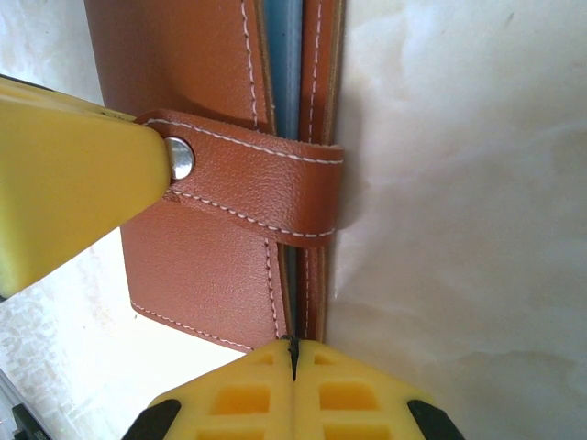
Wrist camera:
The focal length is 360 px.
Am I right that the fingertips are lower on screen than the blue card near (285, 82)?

yes

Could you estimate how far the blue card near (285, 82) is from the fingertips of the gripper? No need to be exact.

7 cm

